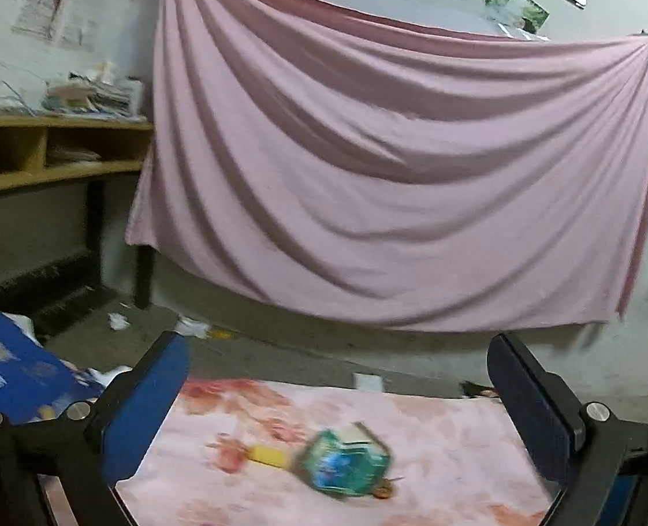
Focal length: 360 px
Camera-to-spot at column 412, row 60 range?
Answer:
About 88 cm
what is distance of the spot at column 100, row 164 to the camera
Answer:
About 84 cm
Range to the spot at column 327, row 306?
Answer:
About 107 cm
